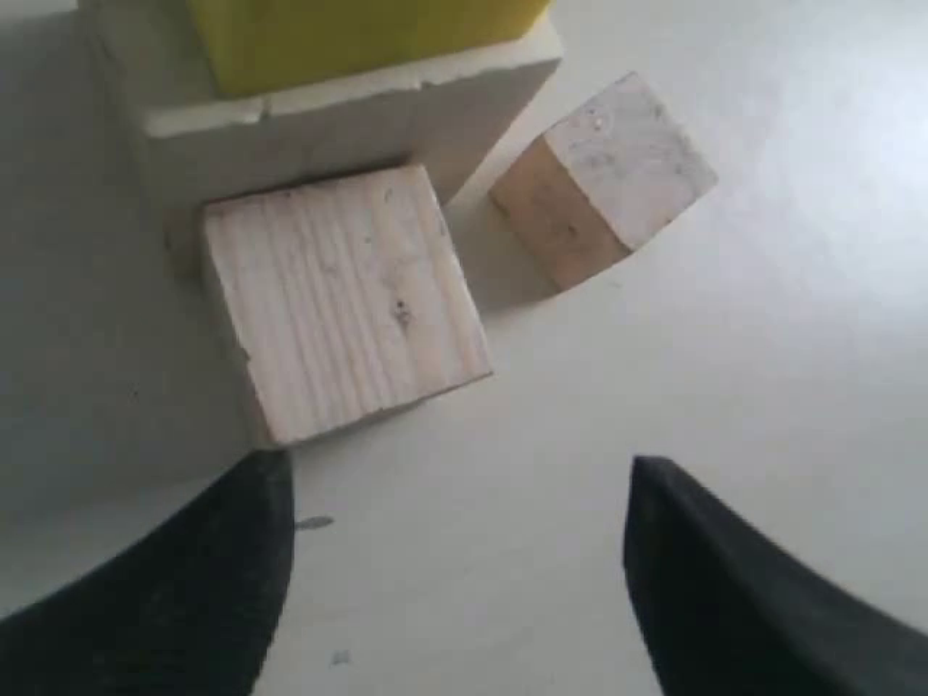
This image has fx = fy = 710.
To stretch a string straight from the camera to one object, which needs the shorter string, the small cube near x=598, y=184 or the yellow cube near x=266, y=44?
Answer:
the yellow cube
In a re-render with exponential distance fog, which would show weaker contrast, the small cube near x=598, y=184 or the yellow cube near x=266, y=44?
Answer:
the small cube
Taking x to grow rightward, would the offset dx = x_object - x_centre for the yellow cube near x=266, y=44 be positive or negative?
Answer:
negative
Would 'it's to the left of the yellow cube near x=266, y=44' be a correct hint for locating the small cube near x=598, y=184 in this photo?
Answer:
no
